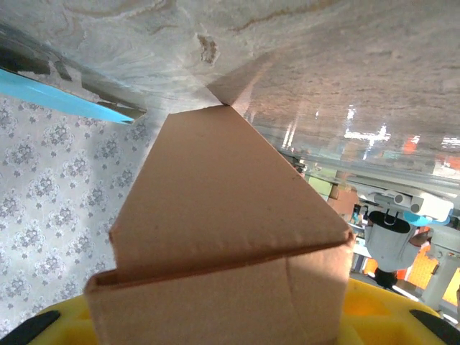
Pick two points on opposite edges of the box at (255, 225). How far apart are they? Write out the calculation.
True size: about 4.5 cm
Endpoints: (113, 225), (348, 225)
Apparent size = 348 - 113 = 235 px
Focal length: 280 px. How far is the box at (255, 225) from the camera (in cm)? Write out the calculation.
Depth = focal length * true size / apparent size = 280 * 4.5 / 235 = 5.4 cm
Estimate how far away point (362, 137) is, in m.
0.154
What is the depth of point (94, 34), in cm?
11.3
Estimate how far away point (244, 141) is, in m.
0.100
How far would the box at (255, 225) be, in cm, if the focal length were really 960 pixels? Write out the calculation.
Depth = focal length * true size / apparent size = 960 * 4.5 / 235 = 18.4 cm
